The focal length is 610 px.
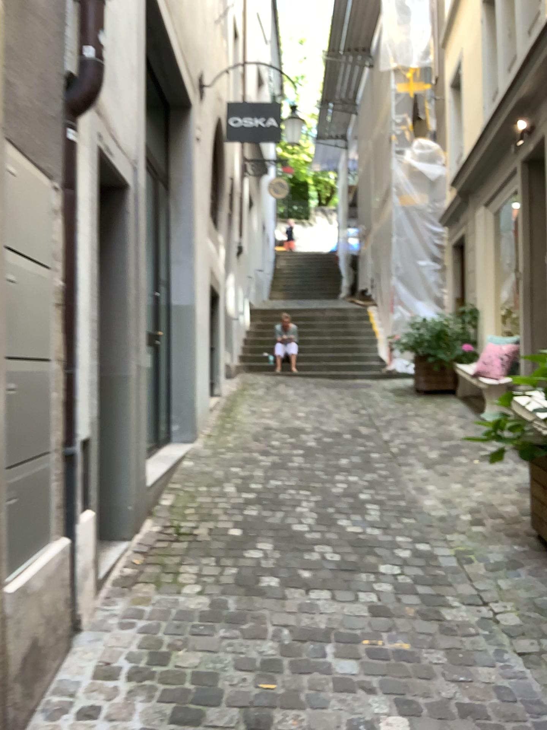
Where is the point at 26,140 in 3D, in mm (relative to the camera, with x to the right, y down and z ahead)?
(-783, -701, 1930)

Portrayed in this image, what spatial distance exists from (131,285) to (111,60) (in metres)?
1.19

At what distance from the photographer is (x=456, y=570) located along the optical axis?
3037 millimetres

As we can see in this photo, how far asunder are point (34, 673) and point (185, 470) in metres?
2.72

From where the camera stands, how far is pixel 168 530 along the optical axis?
3463 mm

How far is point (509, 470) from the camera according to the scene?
457 centimetres

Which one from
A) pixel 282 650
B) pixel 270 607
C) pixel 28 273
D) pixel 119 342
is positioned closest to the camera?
pixel 28 273

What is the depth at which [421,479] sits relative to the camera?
4547 millimetres

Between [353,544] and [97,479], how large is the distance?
1423 mm

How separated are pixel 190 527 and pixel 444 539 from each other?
143 cm

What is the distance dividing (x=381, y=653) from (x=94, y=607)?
117cm

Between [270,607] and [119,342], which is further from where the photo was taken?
[119,342]

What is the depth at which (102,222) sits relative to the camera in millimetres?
3369

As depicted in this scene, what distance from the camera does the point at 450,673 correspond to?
7.21 feet

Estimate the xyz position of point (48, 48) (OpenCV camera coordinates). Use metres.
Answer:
(-0.79, -1.09, 2.13)

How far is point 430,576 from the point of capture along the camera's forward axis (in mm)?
2973

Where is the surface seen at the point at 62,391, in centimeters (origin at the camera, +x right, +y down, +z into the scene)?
(-78, 10, 226)

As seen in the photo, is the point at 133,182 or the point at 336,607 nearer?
the point at 336,607

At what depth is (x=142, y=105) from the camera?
3.61m

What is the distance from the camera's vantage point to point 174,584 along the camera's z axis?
110 inches

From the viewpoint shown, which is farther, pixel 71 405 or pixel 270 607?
pixel 270 607

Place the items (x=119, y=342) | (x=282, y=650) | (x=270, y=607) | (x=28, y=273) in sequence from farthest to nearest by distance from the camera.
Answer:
1. (x=119, y=342)
2. (x=270, y=607)
3. (x=282, y=650)
4. (x=28, y=273)

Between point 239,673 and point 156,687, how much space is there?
0.29 m
